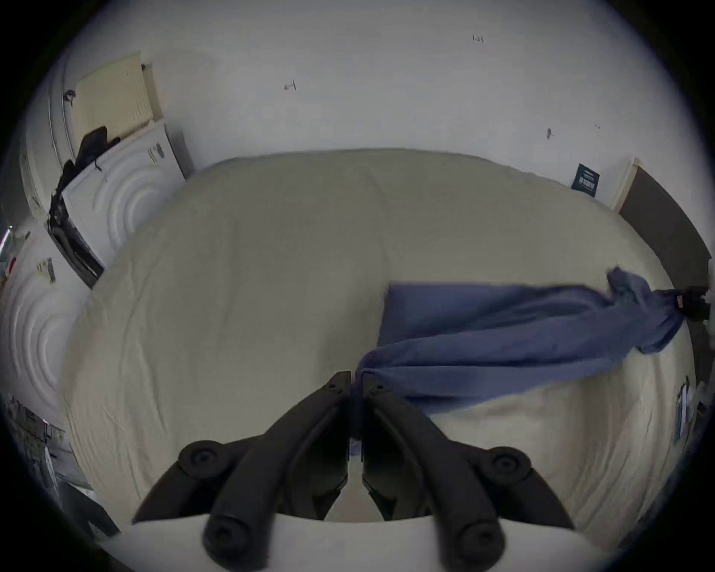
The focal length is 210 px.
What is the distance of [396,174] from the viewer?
1.414ft

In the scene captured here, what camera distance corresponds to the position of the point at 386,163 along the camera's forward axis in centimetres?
48.6

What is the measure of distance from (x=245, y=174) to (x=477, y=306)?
2.176 feet

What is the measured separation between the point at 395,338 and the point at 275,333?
4.58 inches

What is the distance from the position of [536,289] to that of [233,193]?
0.627 metres

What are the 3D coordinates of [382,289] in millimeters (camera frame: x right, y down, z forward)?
(26, 3, 224)

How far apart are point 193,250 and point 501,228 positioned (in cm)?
53.4

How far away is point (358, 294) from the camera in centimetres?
22.3

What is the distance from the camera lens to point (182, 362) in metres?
0.176

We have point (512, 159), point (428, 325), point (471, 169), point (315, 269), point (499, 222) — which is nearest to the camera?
point (428, 325)

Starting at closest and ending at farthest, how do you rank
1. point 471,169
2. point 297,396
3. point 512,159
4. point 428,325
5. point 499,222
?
1. point 297,396
2. point 428,325
3. point 499,222
4. point 471,169
5. point 512,159

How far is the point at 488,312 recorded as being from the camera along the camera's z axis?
0.196m

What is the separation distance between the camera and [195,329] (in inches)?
7.96

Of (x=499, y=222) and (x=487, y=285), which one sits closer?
(x=487, y=285)

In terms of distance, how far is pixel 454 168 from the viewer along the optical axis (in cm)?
47.2

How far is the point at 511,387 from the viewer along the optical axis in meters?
0.147

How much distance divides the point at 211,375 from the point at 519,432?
1.000 ft

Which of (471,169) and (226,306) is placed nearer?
(226,306)

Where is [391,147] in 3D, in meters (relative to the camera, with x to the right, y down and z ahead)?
(0.119, -0.500, 0.643)

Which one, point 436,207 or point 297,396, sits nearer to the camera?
point 297,396

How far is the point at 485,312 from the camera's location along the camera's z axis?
0.197 metres

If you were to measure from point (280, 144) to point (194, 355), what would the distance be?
82.3 centimetres

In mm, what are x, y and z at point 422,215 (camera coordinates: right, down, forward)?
(102, -115, 315)
